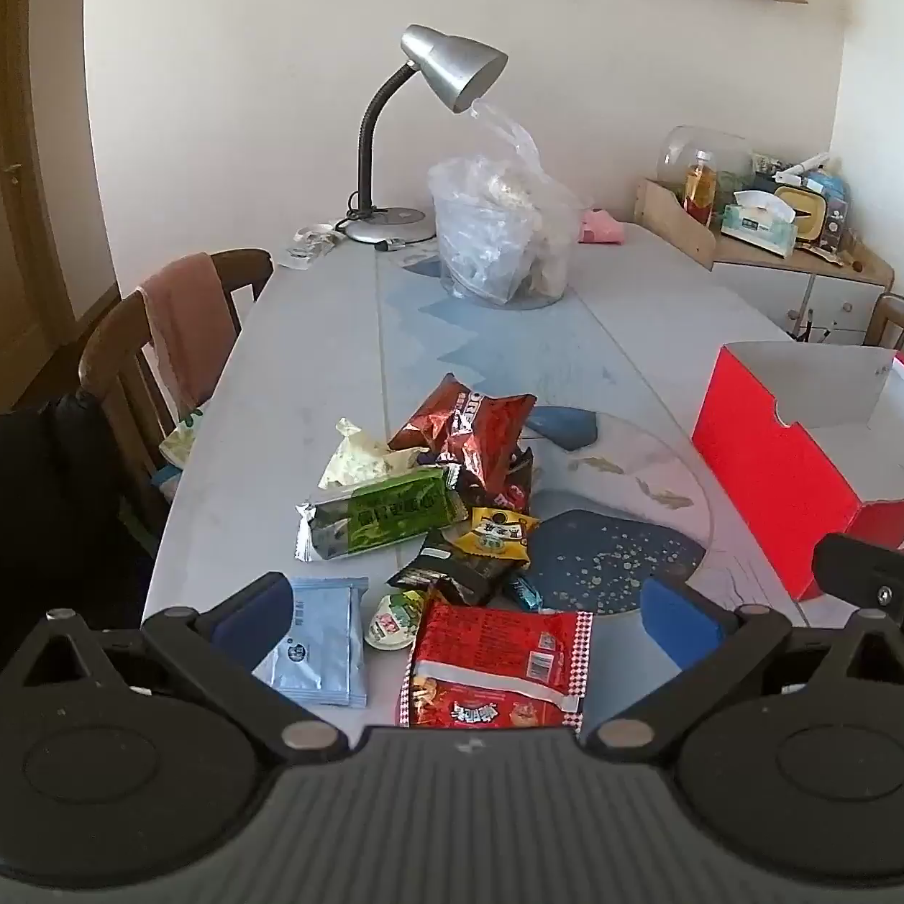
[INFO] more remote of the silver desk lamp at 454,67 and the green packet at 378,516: The silver desk lamp.
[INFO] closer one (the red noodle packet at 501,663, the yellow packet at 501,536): The red noodle packet.
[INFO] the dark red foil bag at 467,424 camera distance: 39.1 centimetres.
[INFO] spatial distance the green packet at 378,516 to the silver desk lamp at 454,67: 71.8 centimetres.
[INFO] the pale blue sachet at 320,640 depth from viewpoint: 30.8 centimetres.
